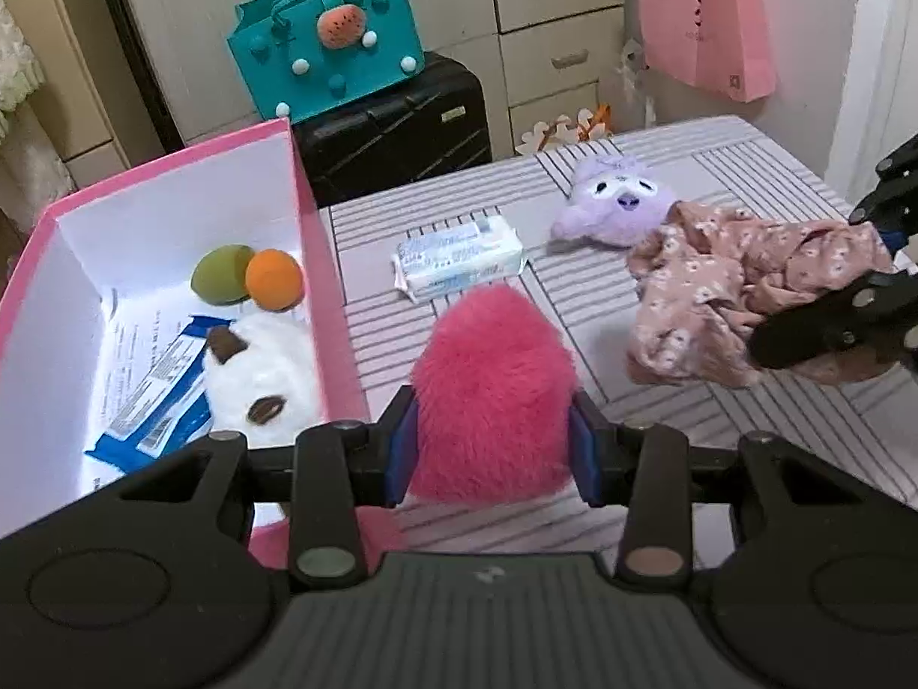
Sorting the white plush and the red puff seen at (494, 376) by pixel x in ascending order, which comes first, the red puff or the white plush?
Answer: the white plush
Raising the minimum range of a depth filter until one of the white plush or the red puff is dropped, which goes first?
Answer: the red puff
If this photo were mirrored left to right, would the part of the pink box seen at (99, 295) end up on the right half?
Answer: yes
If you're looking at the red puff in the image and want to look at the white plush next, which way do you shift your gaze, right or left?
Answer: left
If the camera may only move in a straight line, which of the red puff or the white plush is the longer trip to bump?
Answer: the white plush
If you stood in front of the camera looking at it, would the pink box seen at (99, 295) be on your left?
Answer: no
